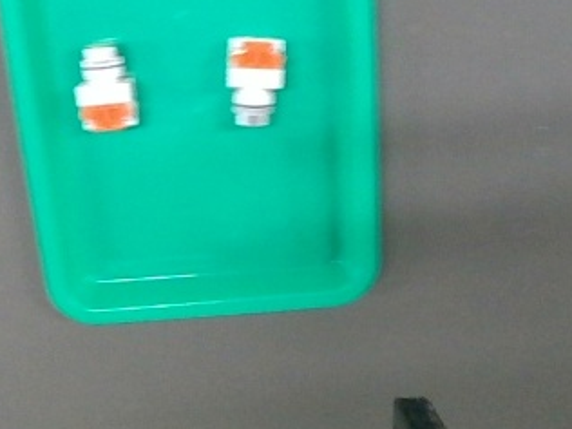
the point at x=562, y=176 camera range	582 mm
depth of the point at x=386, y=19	527 mm
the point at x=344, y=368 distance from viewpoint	628 mm
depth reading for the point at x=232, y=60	502 mm
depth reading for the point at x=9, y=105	526 mm
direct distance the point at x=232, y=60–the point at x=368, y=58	98 mm
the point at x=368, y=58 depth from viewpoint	509 mm
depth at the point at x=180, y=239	573 mm
